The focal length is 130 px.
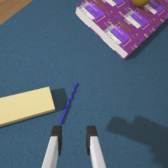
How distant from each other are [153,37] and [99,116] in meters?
0.223

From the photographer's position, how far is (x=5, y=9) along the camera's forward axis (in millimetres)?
954

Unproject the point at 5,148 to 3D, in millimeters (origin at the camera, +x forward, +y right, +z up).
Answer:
(158, -101, -84)

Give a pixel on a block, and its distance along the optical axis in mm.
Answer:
(10, 109), 157 mm

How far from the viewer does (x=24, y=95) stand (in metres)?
0.167

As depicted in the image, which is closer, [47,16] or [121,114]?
[121,114]

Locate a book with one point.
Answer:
[123,19]

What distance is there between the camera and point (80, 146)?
18.1 centimetres

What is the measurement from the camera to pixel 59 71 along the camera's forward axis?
213mm

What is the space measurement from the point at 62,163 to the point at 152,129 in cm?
15.4

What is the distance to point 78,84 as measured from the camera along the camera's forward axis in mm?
214

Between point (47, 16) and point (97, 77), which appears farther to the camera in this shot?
point (47, 16)

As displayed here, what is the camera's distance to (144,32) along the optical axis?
10.50 inches

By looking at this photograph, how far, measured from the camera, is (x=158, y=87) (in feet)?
0.824

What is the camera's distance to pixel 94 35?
0.850ft

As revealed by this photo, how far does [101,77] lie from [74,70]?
49 millimetres

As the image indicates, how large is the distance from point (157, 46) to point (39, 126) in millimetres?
287

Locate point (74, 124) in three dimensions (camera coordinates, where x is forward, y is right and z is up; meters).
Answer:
(0.189, -0.014, -0.061)
